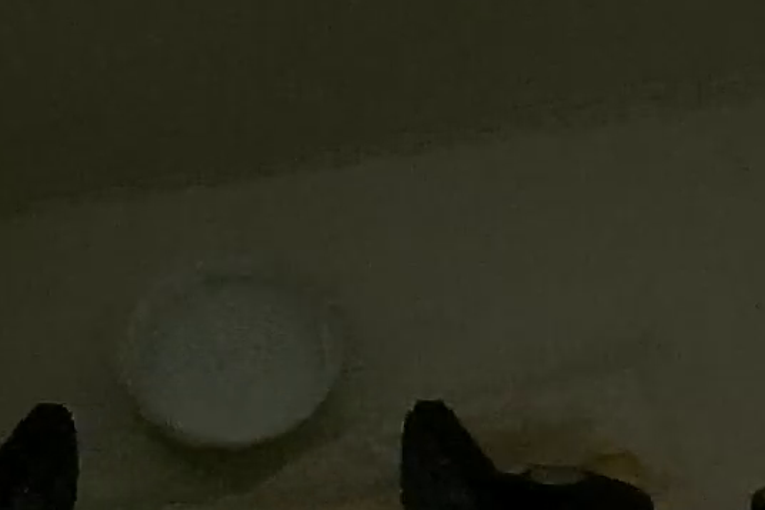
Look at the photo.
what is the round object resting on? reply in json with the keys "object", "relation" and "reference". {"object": "pale round object", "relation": "on", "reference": "light flat surface"}
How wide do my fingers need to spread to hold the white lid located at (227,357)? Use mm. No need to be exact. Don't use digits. Forty-three millimetres.
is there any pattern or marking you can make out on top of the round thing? no, its top looks plain, with no clear pattern or marking.
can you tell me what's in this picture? it's a very dark, blurry view of a pale round object on a light surface, with black gripper fingers poking in along the bottom edge.
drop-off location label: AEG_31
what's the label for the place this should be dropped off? AEG_31
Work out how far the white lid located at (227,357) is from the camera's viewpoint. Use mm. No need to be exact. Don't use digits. Two hundred six millimetres.
